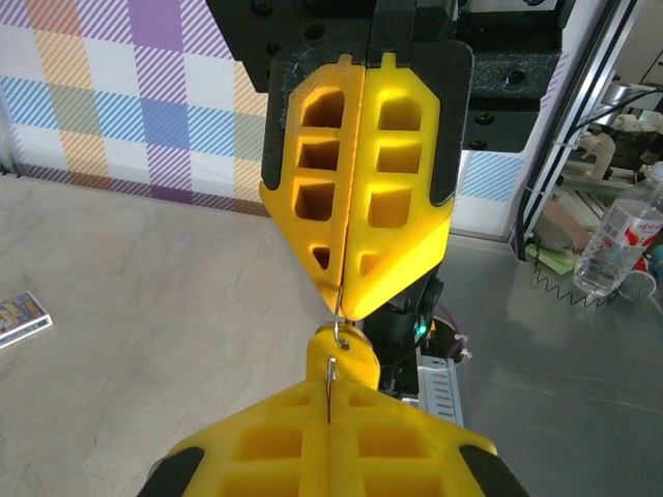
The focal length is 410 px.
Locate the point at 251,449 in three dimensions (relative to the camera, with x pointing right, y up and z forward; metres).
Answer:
(-0.013, -0.036, 0.072)

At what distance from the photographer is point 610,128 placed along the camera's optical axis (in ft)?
3.462

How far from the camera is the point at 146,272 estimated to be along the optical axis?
59.9 cm

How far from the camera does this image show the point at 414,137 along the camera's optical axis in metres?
0.098

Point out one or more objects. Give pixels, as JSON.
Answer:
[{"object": "keyring", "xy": [340, 330]}]

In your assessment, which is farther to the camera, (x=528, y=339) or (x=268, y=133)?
(x=528, y=339)

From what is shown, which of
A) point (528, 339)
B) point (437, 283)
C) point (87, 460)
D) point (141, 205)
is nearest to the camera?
point (87, 460)

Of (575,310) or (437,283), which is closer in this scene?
(437,283)

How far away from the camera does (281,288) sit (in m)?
0.608

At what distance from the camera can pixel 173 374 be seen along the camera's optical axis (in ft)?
1.524

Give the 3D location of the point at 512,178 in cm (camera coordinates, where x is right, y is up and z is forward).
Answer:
(34.1, 13.0, 73.9)

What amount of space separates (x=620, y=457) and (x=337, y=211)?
53.0cm

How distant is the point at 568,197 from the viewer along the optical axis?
1.018 m

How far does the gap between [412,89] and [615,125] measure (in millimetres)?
1190

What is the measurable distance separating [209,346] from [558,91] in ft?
2.143

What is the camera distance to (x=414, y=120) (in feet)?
0.333

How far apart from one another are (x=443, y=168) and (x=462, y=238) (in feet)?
2.380

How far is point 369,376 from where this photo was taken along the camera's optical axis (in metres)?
0.102
